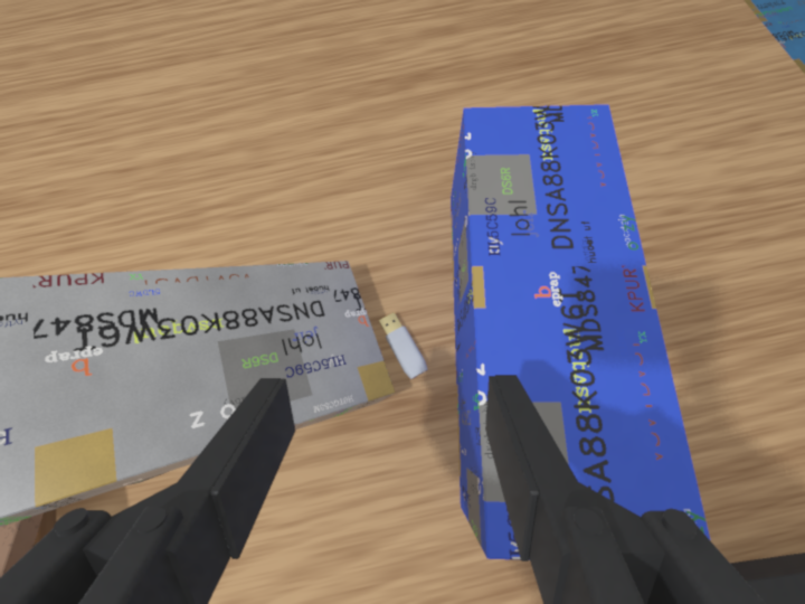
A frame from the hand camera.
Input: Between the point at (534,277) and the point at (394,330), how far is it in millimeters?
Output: roughly 105 mm
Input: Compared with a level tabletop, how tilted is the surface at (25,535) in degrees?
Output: roughly 90 deg
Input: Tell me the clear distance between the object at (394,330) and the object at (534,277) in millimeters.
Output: roughly 19 mm
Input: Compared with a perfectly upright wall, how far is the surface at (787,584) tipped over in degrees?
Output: roughly 90 deg
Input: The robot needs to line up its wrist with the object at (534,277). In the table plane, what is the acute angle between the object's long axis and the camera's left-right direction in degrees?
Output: roughly 89 deg
